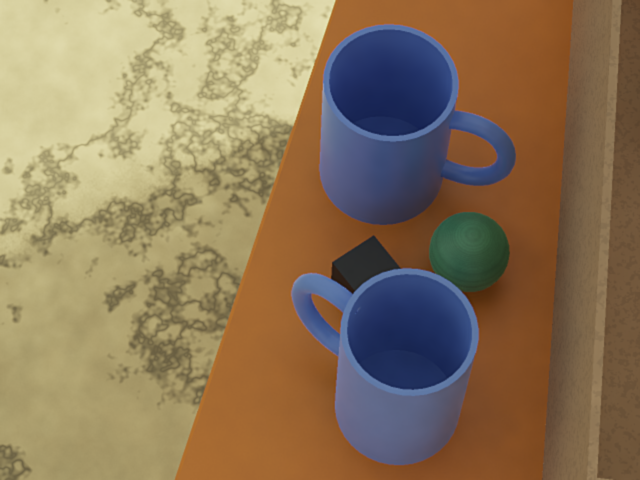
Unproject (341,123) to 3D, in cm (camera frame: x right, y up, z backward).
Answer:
(1.1, 5.9, -91.2)

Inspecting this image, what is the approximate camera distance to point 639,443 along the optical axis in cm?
93.6

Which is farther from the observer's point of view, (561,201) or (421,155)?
(561,201)

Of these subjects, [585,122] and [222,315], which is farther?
[222,315]

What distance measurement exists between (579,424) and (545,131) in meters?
0.262

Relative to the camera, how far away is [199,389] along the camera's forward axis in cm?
184.6

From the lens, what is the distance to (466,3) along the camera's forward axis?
1.055 metres

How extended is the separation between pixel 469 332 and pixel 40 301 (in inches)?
42.60

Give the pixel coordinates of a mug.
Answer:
(396, 101)

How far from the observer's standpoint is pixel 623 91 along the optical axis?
102.8cm

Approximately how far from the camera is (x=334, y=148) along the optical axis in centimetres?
94.2

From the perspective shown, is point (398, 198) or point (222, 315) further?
point (222, 315)

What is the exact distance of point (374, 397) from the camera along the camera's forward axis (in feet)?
2.808

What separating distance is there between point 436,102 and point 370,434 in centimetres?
18.8

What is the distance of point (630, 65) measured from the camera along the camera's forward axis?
1.035 m

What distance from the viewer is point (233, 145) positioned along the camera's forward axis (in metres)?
1.970

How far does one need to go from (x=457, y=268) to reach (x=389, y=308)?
58 millimetres

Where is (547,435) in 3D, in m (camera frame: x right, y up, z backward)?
(0.117, -0.100, -0.928)
